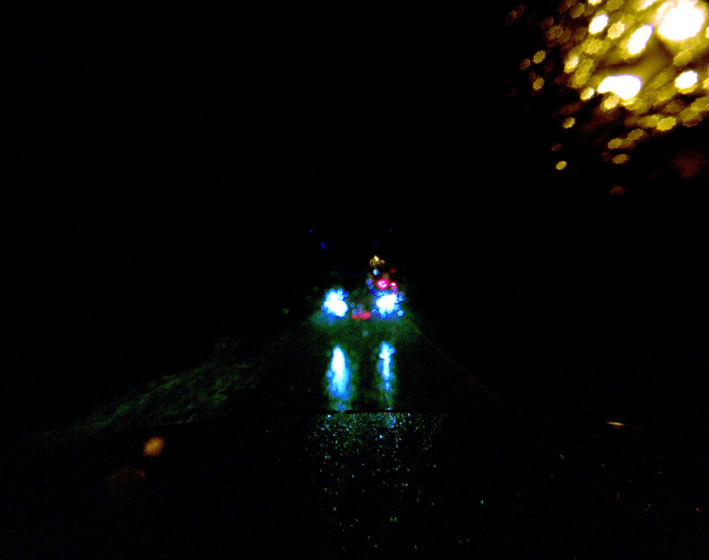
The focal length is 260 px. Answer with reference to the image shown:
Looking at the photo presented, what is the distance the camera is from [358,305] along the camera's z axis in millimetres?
7651

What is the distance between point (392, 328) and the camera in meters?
8.52

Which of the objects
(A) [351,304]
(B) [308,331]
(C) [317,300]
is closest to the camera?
(A) [351,304]

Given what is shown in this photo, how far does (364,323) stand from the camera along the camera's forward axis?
749 centimetres

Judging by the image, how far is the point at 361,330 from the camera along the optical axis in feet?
25.7

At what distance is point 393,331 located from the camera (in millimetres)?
8090

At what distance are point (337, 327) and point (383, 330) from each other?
1550mm

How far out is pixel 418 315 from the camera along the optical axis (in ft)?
37.8

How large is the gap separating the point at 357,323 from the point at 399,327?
5.61 feet

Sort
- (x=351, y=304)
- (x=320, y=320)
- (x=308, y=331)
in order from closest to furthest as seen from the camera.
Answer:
(x=351, y=304) → (x=308, y=331) → (x=320, y=320)

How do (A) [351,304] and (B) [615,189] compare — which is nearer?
(A) [351,304]

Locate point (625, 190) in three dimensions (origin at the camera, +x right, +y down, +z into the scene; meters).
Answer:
(10.50, -3.45, 10.01)

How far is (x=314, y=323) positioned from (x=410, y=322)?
3.64 m

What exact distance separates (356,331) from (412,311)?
536cm

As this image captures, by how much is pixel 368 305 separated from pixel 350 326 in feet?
2.64

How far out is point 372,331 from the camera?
805 centimetres

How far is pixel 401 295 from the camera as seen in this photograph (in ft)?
73.9

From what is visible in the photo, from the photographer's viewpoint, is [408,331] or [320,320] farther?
[320,320]

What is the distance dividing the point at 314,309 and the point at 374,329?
6.63 meters

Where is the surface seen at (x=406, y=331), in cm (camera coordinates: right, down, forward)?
(158, 157, 796)

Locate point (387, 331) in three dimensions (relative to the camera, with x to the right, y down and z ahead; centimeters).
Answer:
(101, 160, 816)

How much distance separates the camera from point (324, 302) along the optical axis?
17.7m
